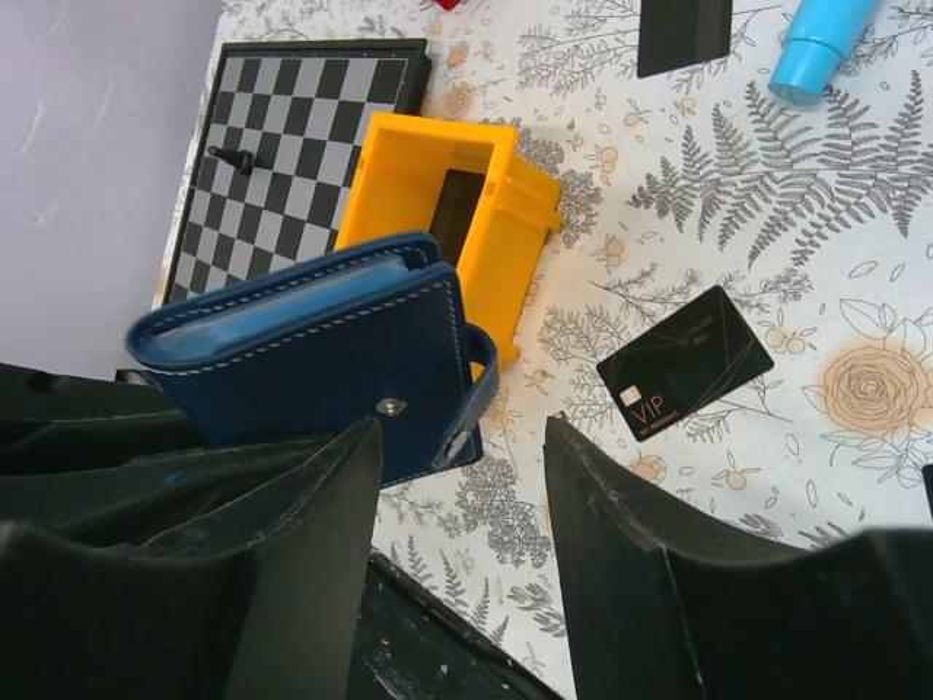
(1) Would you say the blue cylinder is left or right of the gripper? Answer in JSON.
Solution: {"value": "right"}
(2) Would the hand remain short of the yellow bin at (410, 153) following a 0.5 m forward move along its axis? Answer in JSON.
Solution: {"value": false}
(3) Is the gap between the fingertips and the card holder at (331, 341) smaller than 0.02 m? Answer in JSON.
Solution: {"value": false}
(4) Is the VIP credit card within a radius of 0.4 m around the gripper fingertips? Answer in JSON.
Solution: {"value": true}
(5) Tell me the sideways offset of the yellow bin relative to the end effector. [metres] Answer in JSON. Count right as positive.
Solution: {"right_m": -0.038}
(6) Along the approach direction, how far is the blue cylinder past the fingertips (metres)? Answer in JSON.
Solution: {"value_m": 0.203}
